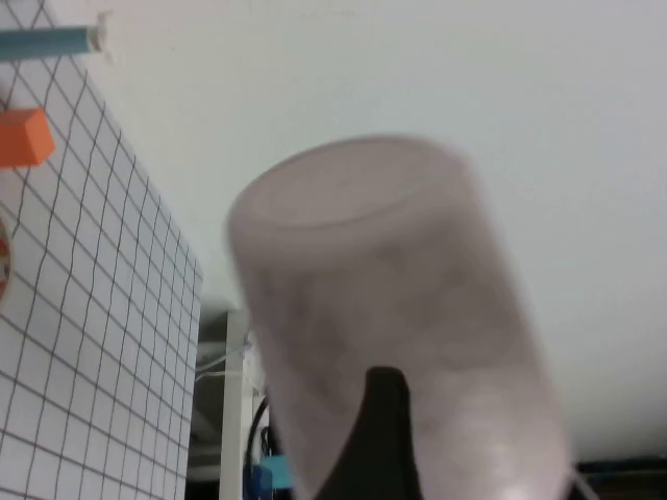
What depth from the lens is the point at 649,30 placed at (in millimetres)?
734

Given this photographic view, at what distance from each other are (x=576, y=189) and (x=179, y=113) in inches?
24.85

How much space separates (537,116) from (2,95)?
642 mm

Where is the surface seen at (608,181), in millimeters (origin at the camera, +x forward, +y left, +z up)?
(1017, -433, 120)

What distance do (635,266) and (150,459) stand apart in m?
0.99

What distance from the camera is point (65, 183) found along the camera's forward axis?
686 mm

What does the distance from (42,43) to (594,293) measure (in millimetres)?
1278

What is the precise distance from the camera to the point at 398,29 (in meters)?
0.71

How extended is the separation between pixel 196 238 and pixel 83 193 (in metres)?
0.42

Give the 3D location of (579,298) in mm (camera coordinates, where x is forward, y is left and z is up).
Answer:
(1436, -549, -93)

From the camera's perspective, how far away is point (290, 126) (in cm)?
86.2

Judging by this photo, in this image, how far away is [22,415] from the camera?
22.87 inches

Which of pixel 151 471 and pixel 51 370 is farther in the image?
pixel 151 471

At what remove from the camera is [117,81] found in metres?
0.77

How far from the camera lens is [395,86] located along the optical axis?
31.45 inches

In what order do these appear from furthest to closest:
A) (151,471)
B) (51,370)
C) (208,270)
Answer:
(208,270) > (151,471) > (51,370)

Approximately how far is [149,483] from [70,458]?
0.912 feet

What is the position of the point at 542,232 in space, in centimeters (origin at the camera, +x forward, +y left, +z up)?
(116.0, -37.6, 4.4)

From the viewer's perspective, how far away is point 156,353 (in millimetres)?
980

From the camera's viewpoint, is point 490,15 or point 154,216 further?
point 154,216

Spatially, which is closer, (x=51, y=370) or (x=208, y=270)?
(x=51, y=370)

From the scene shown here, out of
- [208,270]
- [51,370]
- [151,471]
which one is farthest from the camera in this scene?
[208,270]

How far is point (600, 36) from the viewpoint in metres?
0.74
